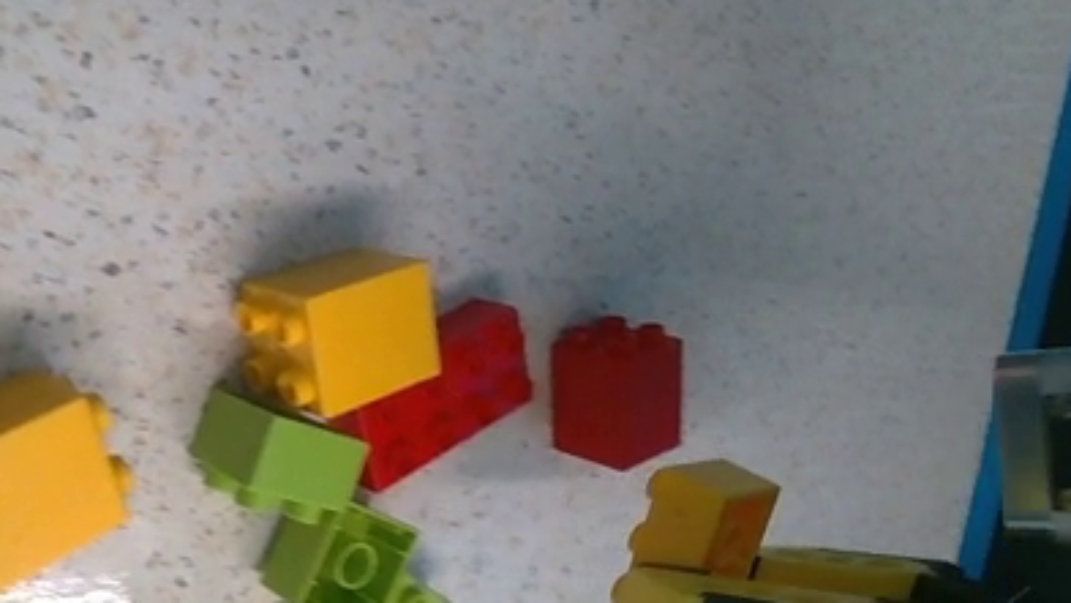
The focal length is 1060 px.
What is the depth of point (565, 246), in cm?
35.2
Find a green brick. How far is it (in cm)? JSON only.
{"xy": [333, 568], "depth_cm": 28.9}
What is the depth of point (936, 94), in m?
0.490
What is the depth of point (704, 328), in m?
0.411
